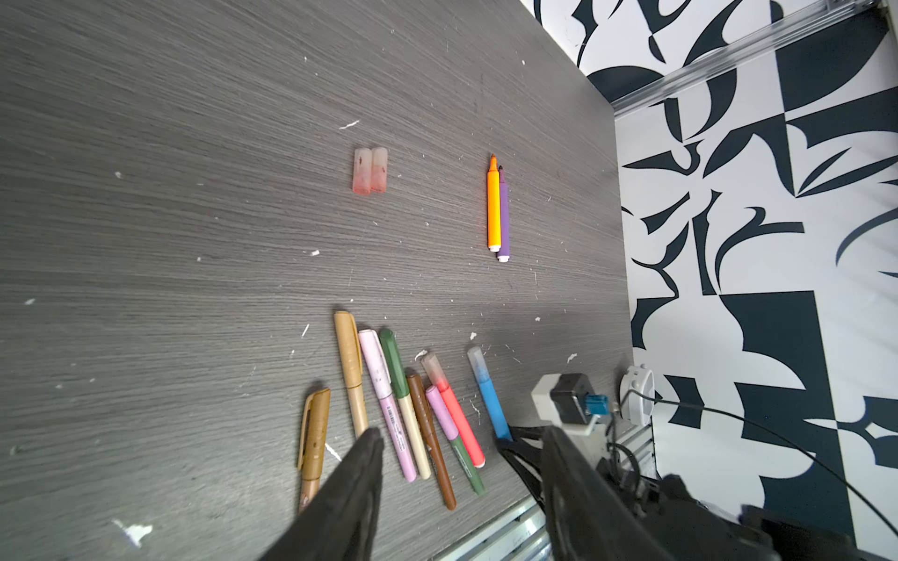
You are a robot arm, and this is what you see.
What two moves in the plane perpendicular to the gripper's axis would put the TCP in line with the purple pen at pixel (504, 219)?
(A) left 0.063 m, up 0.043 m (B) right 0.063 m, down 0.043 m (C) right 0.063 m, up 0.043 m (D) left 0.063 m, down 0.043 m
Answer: (B) right 0.063 m, down 0.043 m
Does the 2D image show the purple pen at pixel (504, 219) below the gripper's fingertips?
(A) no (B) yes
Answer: (A) no
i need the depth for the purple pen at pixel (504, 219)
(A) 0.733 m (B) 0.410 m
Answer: (B) 0.410 m
